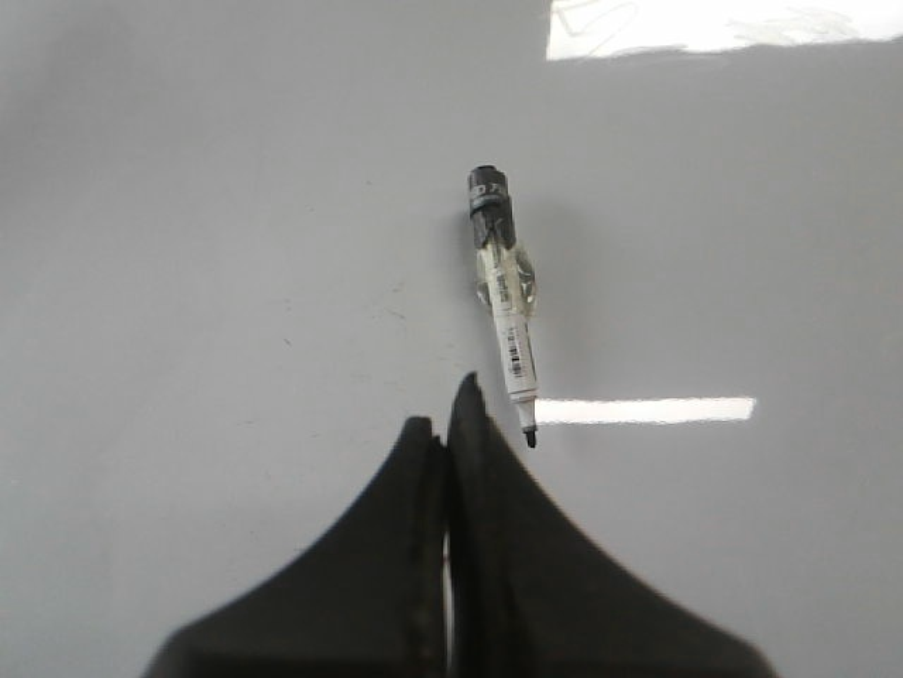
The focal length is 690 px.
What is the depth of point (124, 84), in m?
0.39
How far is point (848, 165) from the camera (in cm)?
36.2
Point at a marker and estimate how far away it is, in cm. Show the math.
Position in the image: (505, 276)
Opposite edges: (493, 167), (523, 432)
Apparent size = sqrt((523 - 493)^2 + (432 - 167)^2) = 267 px
Actual size ≈ 12.8 cm
Distance = focal length * actual size / apparent size = 690 * 12.8 / 267 = 33.1 cm
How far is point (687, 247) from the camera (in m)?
0.35
